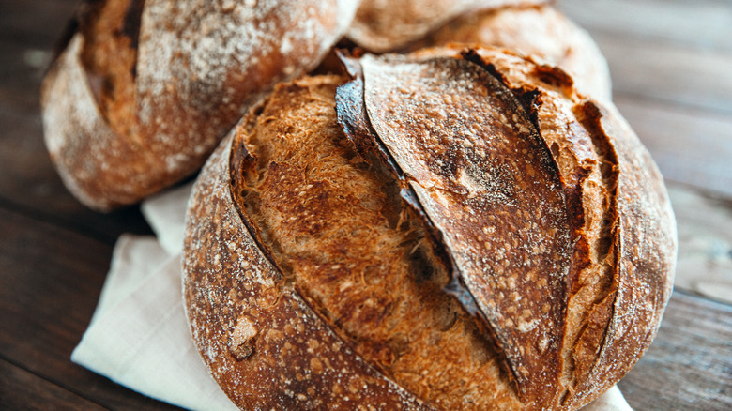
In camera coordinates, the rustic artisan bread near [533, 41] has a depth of 440 millimeters.
